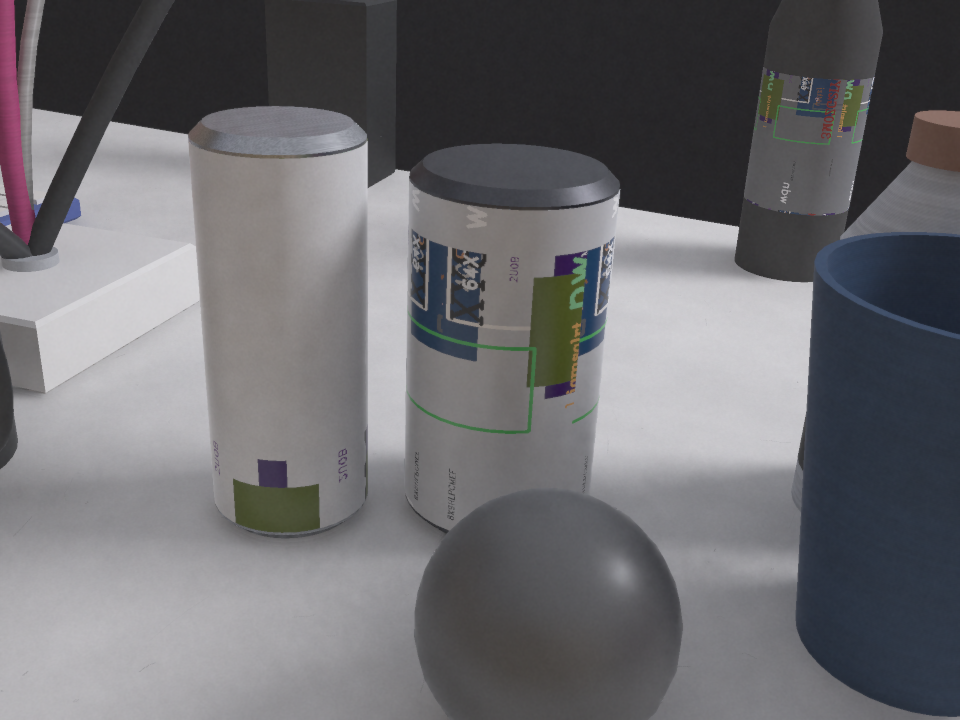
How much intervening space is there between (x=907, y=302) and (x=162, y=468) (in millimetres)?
262

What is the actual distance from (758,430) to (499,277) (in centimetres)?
17.6

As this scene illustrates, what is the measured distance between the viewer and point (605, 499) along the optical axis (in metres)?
0.379

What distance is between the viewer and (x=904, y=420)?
9.80 inches

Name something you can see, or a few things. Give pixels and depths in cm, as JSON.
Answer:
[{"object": "can", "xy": [504, 323], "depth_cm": 31.2}]

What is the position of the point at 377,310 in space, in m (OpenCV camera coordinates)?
(-0.053, -0.025, 0.536)

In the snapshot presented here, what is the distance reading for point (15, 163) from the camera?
474 mm

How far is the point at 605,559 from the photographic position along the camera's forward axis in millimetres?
238

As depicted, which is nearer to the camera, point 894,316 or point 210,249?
point 894,316

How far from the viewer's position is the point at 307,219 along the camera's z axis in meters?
0.301

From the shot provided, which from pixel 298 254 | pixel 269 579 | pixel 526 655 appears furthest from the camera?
pixel 269 579

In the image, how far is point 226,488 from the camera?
34.3cm

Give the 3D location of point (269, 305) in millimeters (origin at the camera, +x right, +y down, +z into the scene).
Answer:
(-62, -16, 309)

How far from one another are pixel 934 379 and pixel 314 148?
0.173m

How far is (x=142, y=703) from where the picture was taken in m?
0.276

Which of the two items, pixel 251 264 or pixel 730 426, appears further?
pixel 730 426

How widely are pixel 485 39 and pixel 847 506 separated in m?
0.892

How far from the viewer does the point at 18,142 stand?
47.5cm
